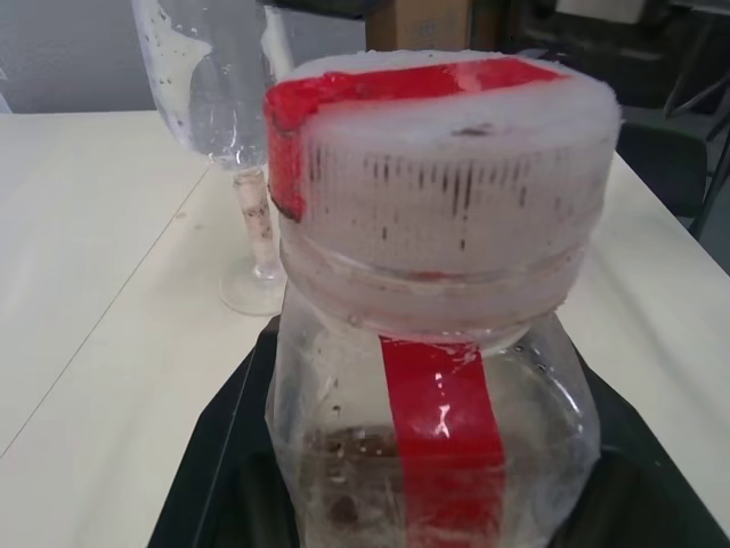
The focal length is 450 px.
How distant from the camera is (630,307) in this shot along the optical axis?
0.876 ft

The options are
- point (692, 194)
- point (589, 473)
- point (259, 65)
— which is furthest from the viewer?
point (692, 194)

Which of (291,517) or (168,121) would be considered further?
(168,121)

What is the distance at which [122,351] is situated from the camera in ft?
0.86

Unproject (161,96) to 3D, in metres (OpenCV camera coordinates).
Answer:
(-0.090, -0.078, 0.195)

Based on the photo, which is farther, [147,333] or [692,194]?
[692,194]

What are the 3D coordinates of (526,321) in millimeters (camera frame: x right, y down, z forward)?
(22, 6, 61)

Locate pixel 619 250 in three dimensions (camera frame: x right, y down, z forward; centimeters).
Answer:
(17.4, -1.6, 30.8)

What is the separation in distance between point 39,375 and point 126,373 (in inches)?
2.01

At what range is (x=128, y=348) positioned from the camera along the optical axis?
10.37 inches

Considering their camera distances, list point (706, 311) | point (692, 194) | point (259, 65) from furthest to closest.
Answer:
point (692, 194)
point (706, 311)
point (259, 65)

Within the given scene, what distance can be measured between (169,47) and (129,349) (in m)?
0.17

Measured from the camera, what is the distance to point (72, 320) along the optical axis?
285 mm

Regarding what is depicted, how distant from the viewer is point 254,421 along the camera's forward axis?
0.06 metres

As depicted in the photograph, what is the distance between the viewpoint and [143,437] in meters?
0.22

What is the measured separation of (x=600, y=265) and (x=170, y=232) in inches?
12.58

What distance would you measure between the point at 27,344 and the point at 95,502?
5.10 inches

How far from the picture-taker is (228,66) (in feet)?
0.62

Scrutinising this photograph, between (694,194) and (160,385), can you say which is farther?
(694,194)

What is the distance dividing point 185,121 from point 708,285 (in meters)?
0.31

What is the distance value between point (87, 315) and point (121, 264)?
0.05 m

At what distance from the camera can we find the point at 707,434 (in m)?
0.20

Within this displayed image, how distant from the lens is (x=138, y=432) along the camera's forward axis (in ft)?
0.72
